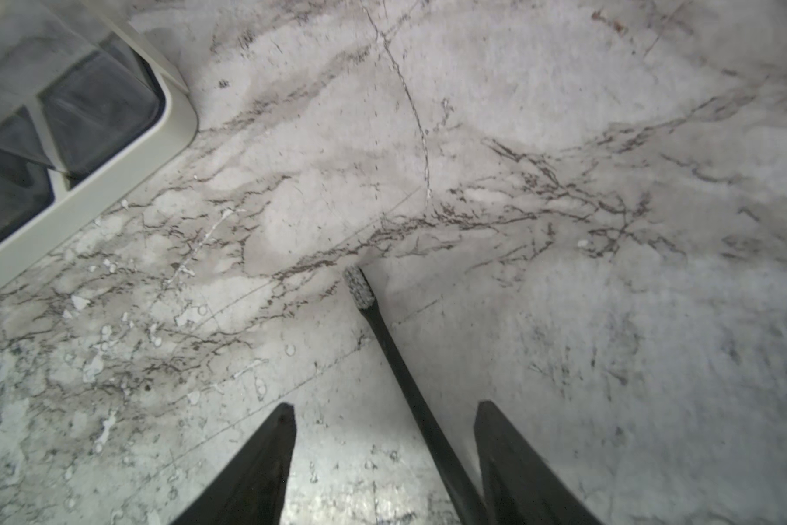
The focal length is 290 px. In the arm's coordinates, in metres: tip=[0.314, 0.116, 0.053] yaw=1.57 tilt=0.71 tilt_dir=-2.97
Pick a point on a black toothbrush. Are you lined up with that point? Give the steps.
Black toothbrush: at (399, 364)
Going straight down, the gripper lands at: (399, 396)
Offset right in the picture ≈ 0.000 m
Offset up in the picture ≈ 0.014 m
Picture right, in the arm's axes = (cos(yaw), sin(yaw)) = (cos(1.57), sin(1.57)) = (0.001, 1.000)
Picture up, in the arm's axes = (-sin(yaw), cos(yaw)) = (-1.000, 0.001)
Move = offset right × picture right + offset up × picture up = 0.000 × (0.001, 1.000) + 0.014 × (-1.000, 0.001) = (-0.014, 0.000) m
Goal = tip + move = (0.314, 0.116) + (-0.014, 0.000) = (0.300, 0.116) m
Distance to move = √((-0.014)² + 0.000²) = 0.014 m
Lined up (within 0.02 m)? 0.014 < 0.02, so yes
